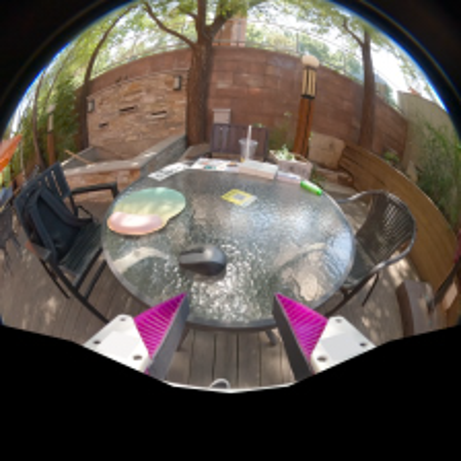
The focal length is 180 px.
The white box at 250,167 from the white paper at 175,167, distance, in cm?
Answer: 32.0
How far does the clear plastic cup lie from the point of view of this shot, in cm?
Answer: 77.7
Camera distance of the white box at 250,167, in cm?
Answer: 71.4
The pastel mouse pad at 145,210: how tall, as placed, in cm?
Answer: 2.3
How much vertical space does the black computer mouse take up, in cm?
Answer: 3.4
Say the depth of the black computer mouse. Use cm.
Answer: 31.1
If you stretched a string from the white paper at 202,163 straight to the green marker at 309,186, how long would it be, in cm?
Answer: 48.0
